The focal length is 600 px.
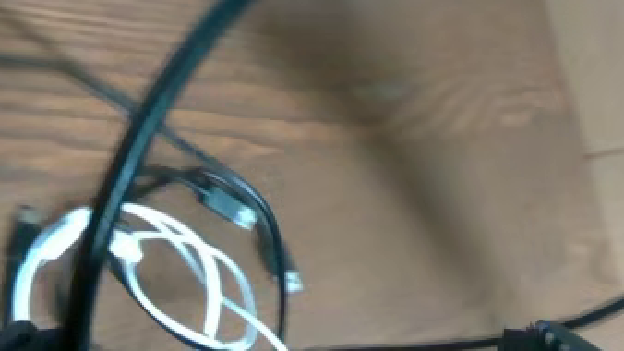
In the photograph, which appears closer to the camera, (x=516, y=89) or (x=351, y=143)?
(x=351, y=143)

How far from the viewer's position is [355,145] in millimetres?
506

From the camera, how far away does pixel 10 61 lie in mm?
299

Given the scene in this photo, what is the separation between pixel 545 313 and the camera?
714 mm

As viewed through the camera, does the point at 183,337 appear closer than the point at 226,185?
Yes

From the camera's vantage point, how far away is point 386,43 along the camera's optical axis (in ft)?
1.90

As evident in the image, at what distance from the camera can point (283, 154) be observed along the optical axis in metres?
0.44

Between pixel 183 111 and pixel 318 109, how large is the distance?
0.441ft

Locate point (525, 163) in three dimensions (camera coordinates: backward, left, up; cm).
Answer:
(-76.3, -26.7, 1.6)

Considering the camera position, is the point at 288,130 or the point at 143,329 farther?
the point at 288,130

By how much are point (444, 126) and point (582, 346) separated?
0.56m

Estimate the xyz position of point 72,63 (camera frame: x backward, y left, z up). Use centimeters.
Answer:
(-32.6, 13.3, 6.2)

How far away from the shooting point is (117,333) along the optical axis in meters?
0.32

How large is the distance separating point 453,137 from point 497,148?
0.10 m

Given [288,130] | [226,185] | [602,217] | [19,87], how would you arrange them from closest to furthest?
1. [19,87]
2. [226,185]
3. [288,130]
4. [602,217]

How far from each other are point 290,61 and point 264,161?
9.1cm

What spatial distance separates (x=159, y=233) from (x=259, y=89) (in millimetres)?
138

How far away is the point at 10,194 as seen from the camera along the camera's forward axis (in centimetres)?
28.8

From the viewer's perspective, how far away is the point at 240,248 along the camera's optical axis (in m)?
0.39

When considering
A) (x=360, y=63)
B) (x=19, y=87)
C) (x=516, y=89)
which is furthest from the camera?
(x=516, y=89)

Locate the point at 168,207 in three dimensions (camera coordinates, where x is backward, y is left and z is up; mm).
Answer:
(-356, 86, -19)

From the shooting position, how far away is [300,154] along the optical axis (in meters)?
0.45

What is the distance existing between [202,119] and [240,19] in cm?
9.2
